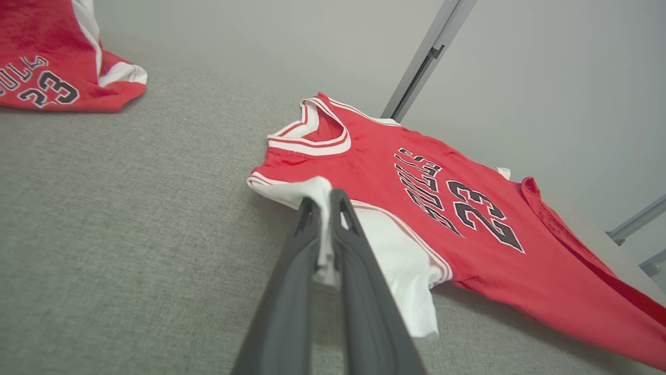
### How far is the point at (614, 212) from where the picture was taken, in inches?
Somewhere near 37.1 inches.

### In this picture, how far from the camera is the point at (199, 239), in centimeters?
16.3 centimeters.

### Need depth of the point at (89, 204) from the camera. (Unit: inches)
Depth: 6.0 inches.

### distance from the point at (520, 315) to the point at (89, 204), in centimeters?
Close to 34.0 centimeters.

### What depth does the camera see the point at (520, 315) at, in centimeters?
The depth is 21.9 centimeters.

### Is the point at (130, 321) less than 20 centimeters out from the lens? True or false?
True

